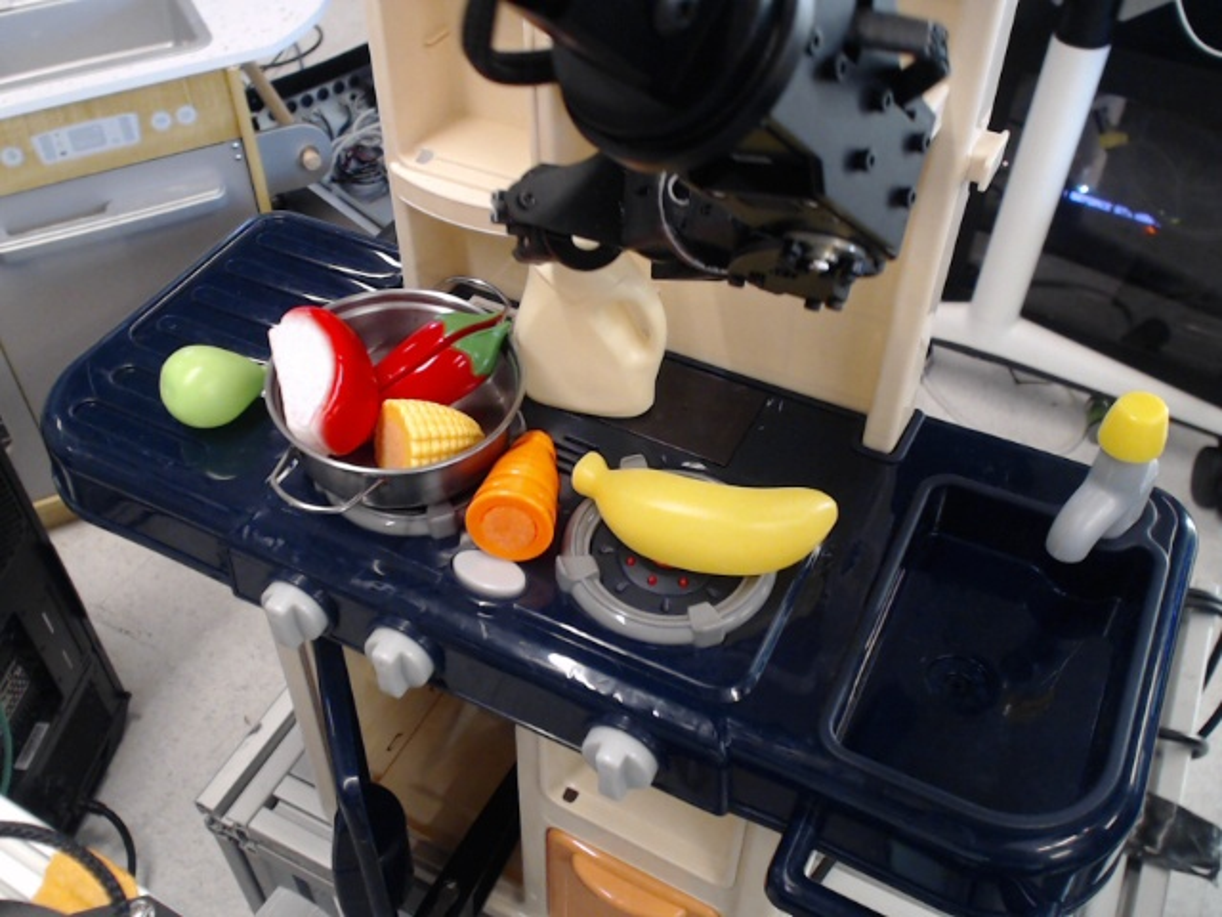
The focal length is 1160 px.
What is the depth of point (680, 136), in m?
0.20
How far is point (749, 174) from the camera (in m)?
0.24
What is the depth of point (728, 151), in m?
0.23
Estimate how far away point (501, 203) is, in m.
0.37
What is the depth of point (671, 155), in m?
0.20
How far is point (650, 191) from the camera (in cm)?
34.2
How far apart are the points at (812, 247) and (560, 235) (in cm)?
12.5
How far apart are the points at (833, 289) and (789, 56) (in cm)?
11.0
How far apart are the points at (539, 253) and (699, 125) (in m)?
0.18
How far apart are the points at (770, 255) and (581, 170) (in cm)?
10.7
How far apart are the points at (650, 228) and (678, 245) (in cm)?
2.3
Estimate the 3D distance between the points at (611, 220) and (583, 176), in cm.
1.6
